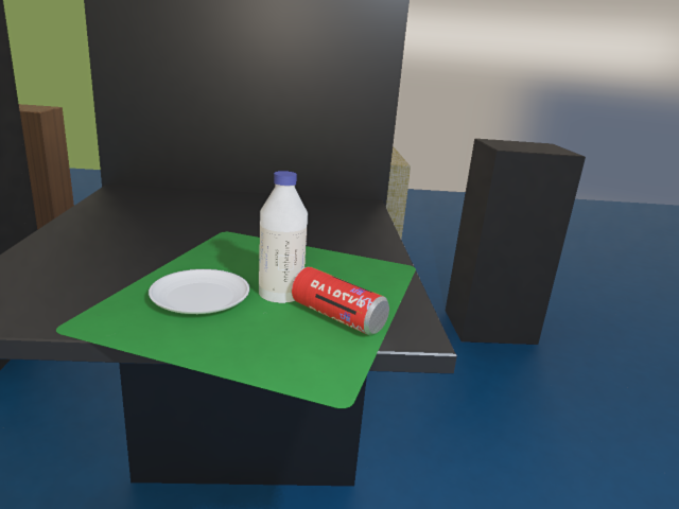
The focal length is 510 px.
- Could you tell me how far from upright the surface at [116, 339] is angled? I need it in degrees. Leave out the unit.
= 90
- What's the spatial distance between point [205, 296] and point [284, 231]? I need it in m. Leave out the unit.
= 0.150
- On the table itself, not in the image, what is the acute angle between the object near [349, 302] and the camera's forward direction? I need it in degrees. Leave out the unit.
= 53
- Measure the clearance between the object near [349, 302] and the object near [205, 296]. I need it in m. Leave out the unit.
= 0.061
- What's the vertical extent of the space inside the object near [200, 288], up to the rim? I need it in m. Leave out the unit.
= 0.012
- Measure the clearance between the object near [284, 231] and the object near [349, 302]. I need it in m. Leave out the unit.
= 0.005
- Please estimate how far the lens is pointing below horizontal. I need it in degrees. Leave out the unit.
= 22
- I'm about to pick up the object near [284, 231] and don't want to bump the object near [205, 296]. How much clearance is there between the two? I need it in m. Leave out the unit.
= 0.015
